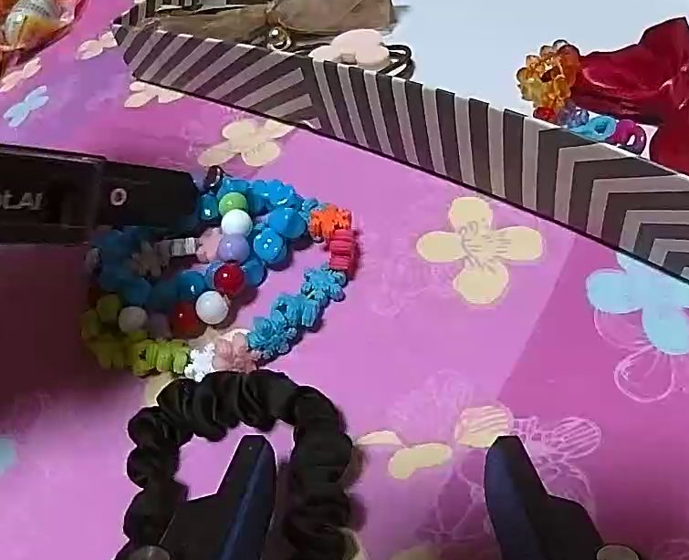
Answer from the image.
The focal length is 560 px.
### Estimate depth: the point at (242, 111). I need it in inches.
The point at (242, 111) sits about 9.3 in away.

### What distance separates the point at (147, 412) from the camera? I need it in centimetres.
Looks like 14.1 cm.

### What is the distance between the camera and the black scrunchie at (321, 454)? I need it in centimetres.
Roughly 12.2 cm.

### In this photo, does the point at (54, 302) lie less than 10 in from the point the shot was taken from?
yes

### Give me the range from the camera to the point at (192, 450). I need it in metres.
Its depth is about 0.141 m.

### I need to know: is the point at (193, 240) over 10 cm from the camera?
yes

